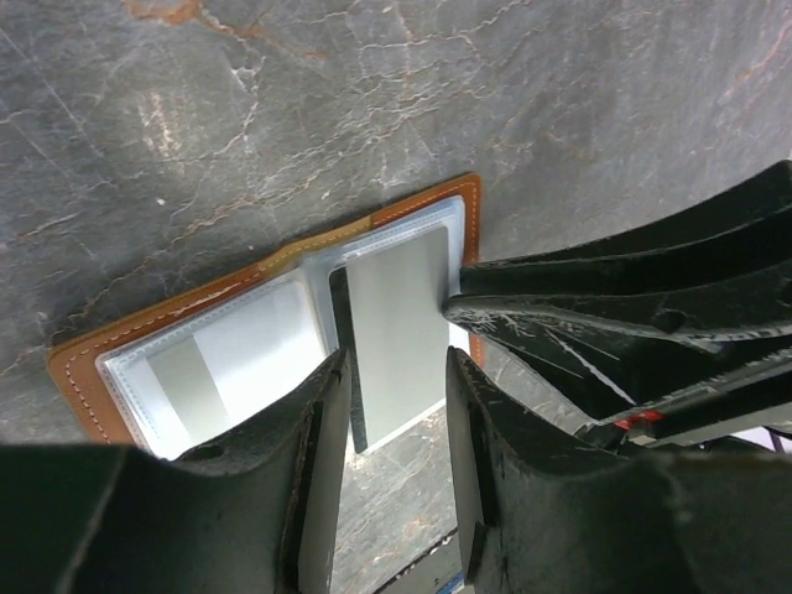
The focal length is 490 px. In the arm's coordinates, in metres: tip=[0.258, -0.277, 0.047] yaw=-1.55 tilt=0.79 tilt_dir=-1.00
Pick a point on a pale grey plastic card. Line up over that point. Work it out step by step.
Pale grey plastic card: at (396, 291)
Going straight down, the gripper lands at: (340, 323)
Gap right in the picture ~ 0.025 m
Gap up in the picture ~ 0.004 m
Picture right, in the arm's axes = (cos(yaw), sin(yaw)) = (cos(-1.55), sin(-1.55)) = (0.021, -1.000)
Picture up, in the arm's axes = (-sin(yaw), cos(yaw)) = (1.000, 0.021)
Move = gap right * picture right + gap up * picture up = 0.025 * (0.021, -1.000) + 0.004 * (1.000, 0.021) = (0.005, -0.025) m
New position = tip + move = (0.258, -0.277) + (0.005, -0.025) = (0.263, -0.302) m
Length of the move = sqrt(0.005**2 + (-0.025)**2) = 0.025 m
Lined up to begin with (within 0.02 m)? 0.025 >= 0.02, so no
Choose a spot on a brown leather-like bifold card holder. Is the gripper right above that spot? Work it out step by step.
Brown leather-like bifold card holder: at (74, 371)
Going straight down, the gripper lands at: (340, 323)
Gap right in the picture ~ -0.077 m
Gap up in the picture ~ 0.014 m, ignoring height (the point only appears below the landing spot because of the viewpoint)
Picture right, in the arm's axes = (cos(yaw), sin(yaw)) = (cos(-1.55), sin(-1.55)) = (0.021, -1.000)
Picture up, in the arm's axes = (-sin(yaw), cos(yaw)) = (1.000, 0.021)
Move = gap right * picture right + gap up * picture up = -0.077 * (0.021, -1.000) + 0.014 * (1.000, 0.021) = (0.012, 0.077) m
New position = tip + move = (0.258, -0.277) + (0.012, 0.077) = (0.270, -0.200) m
Length of the move = sqrt(0.012**2 + 0.077**2) = 0.078 m
Lined up (within 0.02 m)? 0.078 >= 0.02, so no
